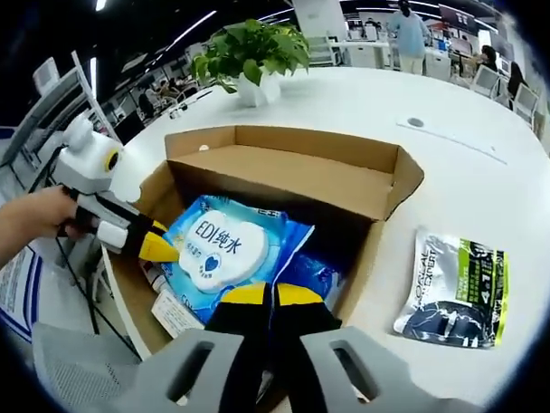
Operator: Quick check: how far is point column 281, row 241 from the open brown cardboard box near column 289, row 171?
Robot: 8.0 cm
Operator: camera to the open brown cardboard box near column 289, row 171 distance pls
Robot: 19.2 cm
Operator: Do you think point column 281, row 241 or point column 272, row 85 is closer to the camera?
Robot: Point column 281, row 241
